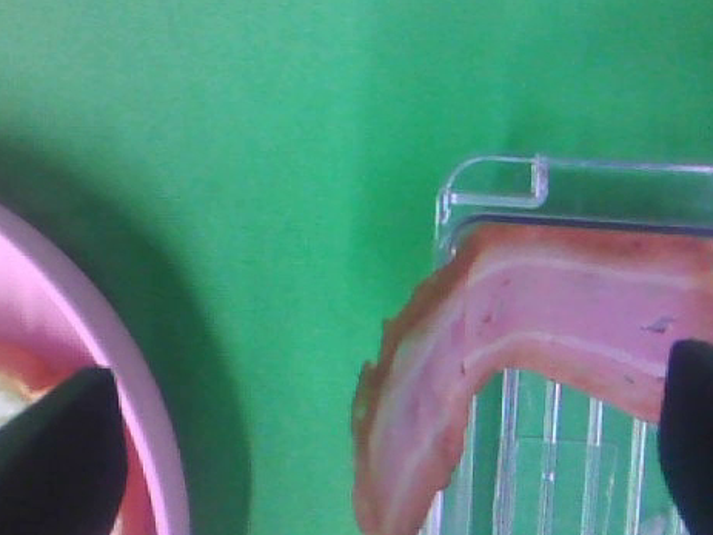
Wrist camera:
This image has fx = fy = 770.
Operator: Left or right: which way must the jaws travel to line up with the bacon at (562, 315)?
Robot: right
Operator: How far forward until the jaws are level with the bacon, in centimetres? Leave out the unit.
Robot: 6.5
